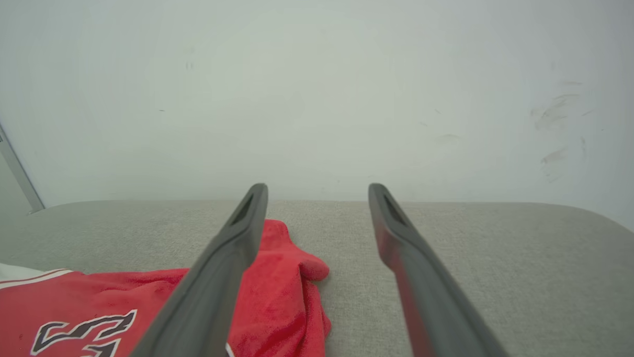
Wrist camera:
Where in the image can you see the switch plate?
I can't see the switch plate here.
Depth estimate for the point at [450, 111], please. (Unit: inches) Tell me briefly.
19.8 inches from the camera.
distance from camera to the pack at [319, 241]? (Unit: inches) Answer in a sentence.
The camera can't see the pack from here.
Can the camera see the pale wall right now?
yes
Find the distance between the point at [577, 136] and the camera. (Unit: inches) Tell me briefly.
Roughly 18.8 inches from the viewpoint.
